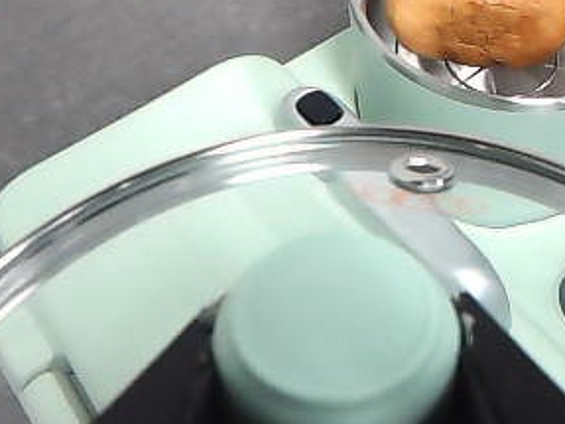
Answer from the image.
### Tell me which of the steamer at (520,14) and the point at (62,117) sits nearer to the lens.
steamer at (520,14)

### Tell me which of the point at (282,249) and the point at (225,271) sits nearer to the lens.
point at (282,249)

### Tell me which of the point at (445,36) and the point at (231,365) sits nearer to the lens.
point at (231,365)

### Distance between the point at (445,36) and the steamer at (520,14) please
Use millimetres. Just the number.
37

